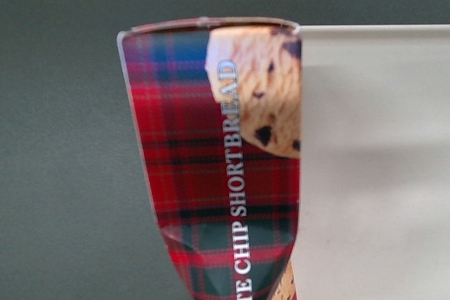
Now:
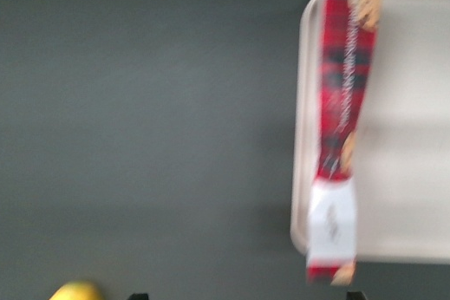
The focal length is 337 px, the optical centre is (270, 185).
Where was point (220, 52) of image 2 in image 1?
[86, 122]
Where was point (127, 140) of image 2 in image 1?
out of view
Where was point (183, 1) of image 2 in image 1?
[26, 55]
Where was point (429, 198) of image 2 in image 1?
[399, 299]
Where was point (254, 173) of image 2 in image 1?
[150, 286]
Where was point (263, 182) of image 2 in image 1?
[164, 297]
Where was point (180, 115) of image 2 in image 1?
[35, 212]
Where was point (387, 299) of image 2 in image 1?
out of view
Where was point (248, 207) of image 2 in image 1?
out of view
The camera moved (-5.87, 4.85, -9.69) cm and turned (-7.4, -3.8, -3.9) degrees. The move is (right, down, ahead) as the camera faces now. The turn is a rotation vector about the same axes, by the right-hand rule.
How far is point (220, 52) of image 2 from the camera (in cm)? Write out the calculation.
Same point in image 1: (86, 122)
Lens distortion: small
Corrected for the turn = (86, 122) rotated by (7.4, 3.8, 3.9) degrees = (114, 67)
Shift in x = 114 - 220 = -106 px
Pixels from centre = 114 - 270 = -156 px
Depth = (focal length × move right - pixels from centre × move ahead) / shift = (337 × (-5.87) - (-156) × (-9.69)) / (-106) = (-1978.19 - 1511.64) / (-106) = -3489.83 / (-106) = 32.9 cm
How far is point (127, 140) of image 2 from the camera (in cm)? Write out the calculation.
Same point in image 1: out of view, so can't triangulate
Depth by eye ≈ 35.2 cm
